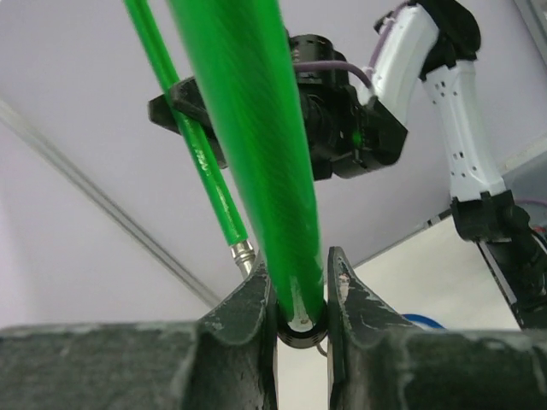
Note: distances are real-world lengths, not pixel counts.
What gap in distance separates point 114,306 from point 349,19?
2.637 feet

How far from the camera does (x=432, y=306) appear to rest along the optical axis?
61.8 cm

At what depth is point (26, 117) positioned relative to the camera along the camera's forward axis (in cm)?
93.0

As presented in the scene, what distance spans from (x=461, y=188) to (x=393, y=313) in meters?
0.492

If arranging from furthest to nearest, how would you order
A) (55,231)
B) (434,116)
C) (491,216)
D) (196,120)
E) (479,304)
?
(55,231), (434,116), (479,304), (491,216), (196,120)

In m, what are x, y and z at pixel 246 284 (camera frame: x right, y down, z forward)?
(-0.007, 0.022, 0.102)

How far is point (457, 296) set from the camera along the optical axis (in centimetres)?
59.2

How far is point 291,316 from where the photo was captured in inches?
3.94

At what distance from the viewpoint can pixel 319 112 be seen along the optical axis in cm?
32.9

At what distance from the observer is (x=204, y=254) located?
1.043 meters

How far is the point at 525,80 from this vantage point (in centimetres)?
69.6

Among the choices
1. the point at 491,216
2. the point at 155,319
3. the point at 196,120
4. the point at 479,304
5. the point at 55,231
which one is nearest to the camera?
the point at 196,120

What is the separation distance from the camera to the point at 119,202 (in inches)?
39.62

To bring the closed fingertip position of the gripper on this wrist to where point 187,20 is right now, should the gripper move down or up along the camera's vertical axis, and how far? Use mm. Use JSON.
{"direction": "up", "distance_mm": 46}

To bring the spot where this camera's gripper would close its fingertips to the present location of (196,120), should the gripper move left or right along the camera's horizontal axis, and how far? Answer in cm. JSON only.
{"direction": "left", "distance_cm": 5.7}

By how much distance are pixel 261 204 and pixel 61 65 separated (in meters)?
0.955

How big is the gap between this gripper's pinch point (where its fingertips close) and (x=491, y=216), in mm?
434

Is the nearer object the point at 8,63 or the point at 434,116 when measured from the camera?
the point at 434,116

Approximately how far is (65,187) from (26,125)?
16.5 centimetres

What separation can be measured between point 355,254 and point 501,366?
958 mm

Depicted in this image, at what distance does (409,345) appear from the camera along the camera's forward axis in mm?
33

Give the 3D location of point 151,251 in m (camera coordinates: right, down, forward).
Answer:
(-0.328, 0.127, 1.043)

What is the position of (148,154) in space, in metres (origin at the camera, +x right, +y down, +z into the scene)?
(-0.298, -0.122, 0.923)

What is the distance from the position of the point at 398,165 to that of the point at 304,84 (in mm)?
554

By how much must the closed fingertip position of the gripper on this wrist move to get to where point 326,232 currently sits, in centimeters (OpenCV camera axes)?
(12.5, 5.3, 79.7)

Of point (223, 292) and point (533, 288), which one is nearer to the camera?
point (533, 288)

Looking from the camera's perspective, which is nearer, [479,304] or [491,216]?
[491,216]
